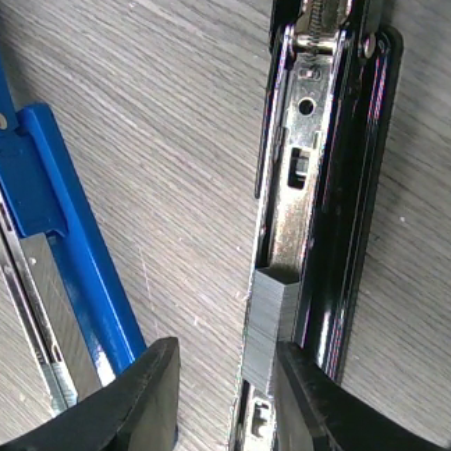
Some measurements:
Is the blue stapler less than 64 mm from the gripper's fingertips?
A. Yes
B. No
B
